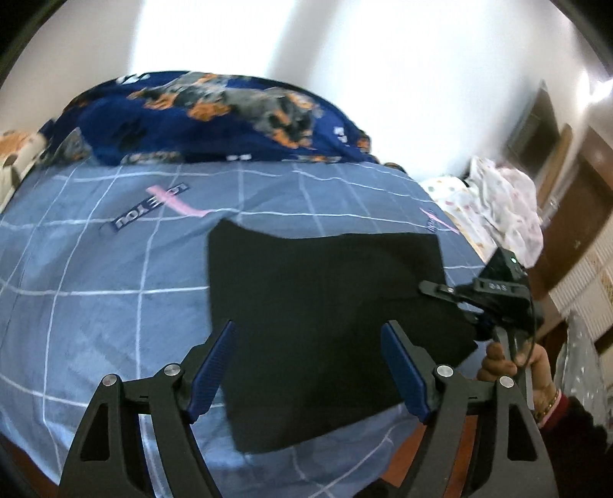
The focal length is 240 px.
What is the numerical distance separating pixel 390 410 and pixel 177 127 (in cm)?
54.4

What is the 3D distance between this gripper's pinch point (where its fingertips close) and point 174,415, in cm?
9.0

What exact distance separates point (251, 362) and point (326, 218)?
274 mm

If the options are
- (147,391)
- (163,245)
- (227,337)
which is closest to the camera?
(147,391)

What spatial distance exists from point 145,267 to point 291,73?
0.582 metres

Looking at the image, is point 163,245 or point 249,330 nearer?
point 249,330

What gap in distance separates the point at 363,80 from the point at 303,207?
50.3 centimetres

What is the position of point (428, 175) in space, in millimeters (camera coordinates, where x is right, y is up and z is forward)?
(556, 389, 933)

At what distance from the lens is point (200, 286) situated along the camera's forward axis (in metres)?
0.243

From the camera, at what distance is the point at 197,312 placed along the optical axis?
8.75 inches

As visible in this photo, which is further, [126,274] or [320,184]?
[320,184]

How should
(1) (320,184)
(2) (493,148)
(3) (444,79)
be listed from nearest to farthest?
1. (1) (320,184)
2. (3) (444,79)
3. (2) (493,148)

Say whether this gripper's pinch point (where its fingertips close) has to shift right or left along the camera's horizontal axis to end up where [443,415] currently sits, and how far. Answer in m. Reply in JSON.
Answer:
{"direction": "right", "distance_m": 0.040}

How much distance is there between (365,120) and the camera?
656 millimetres

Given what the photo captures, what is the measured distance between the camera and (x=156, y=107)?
1.023 feet

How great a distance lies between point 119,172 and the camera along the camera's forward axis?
312mm

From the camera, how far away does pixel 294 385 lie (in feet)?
0.609

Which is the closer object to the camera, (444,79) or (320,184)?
(320,184)

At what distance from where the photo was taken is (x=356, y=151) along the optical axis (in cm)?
62.1

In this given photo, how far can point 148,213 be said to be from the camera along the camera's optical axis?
0.919ft

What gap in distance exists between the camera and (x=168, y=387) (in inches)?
2.40

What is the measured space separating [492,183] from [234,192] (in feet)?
3.676

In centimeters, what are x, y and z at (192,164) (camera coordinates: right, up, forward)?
(-22.0, 18.3, 38.6)

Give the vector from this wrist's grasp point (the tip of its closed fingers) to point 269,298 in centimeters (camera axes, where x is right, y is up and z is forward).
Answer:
(-3.9, -0.5, 10.8)

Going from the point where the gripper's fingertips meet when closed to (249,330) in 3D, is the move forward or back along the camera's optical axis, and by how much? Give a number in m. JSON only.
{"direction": "forward", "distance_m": 0.083}

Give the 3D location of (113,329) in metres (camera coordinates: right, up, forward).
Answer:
(-0.198, -0.071, 0.171)

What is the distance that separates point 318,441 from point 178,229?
0.981 ft
